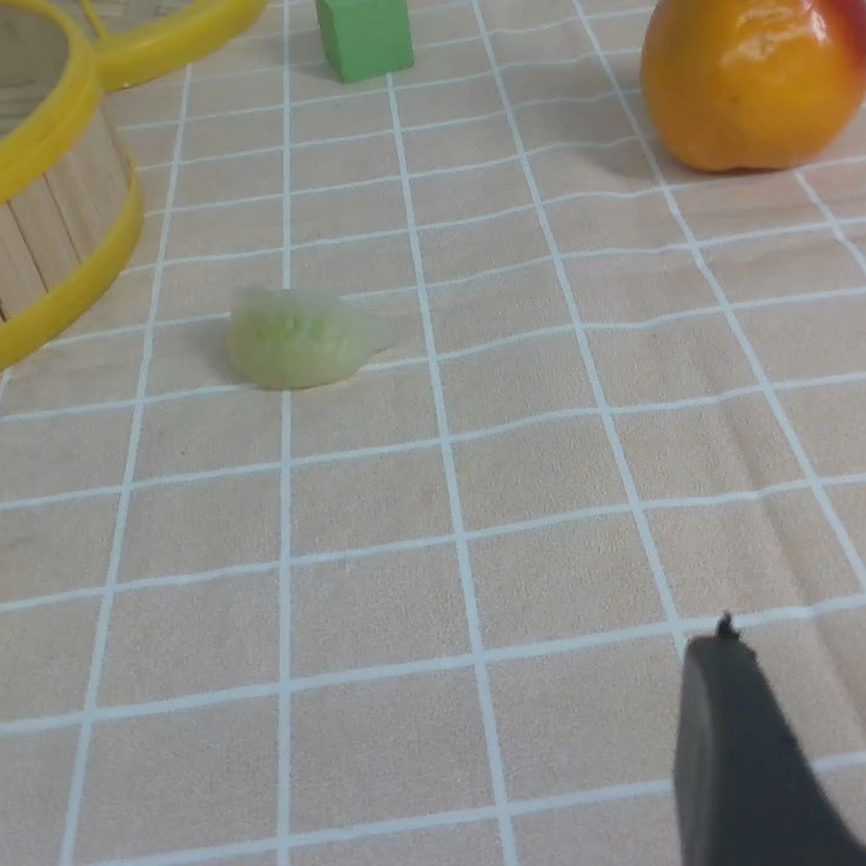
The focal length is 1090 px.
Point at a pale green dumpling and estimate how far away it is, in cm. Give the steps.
Position in the image: (306, 338)
Edges: (226, 337), (391, 343)
Apparent span = √((391 − 226)² + (343 − 337)²) = 165 px
Physical span ≈ 5.3 cm
Distance from the camera = focal length × physical span ÷ apparent span = 1090 × 5.3 ÷ 165 = 35.0 cm
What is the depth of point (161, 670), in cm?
27.7
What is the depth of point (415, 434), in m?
0.327
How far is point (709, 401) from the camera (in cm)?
32.1
